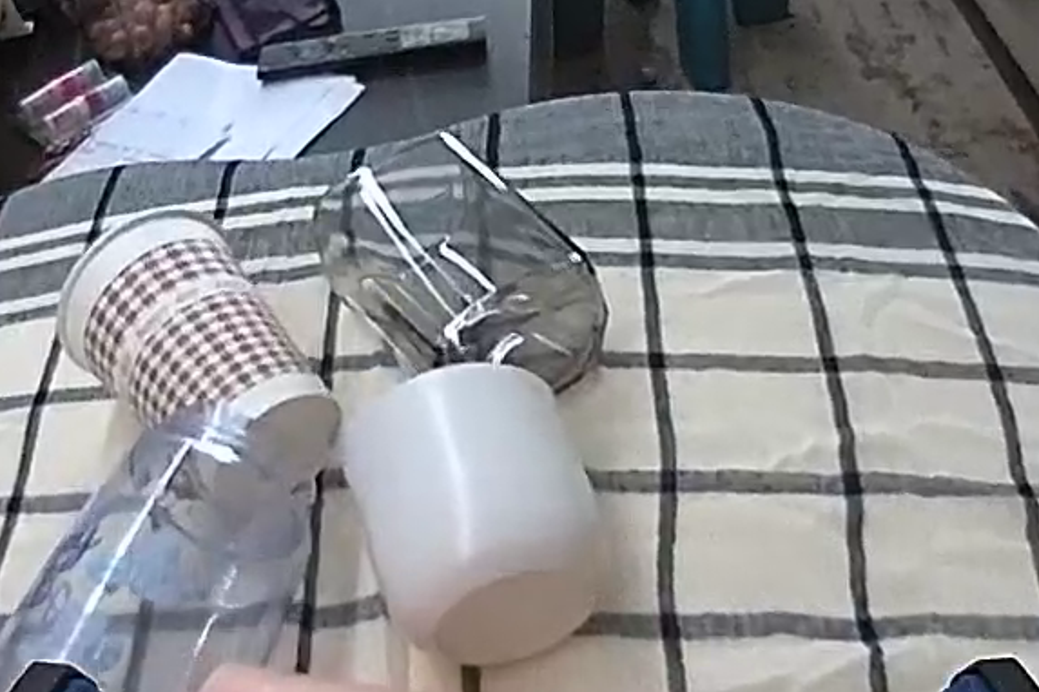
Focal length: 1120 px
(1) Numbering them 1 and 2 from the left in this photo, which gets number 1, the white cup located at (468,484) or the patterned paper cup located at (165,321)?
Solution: the patterned paper cup
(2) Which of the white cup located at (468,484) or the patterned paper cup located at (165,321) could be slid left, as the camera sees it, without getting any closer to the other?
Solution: the patterned paper cup
